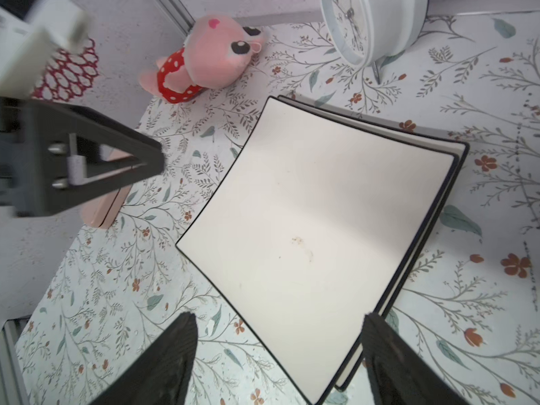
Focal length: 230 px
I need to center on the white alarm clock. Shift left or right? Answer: right
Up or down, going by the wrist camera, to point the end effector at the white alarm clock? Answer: up
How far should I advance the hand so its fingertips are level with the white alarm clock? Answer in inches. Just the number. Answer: 7.3
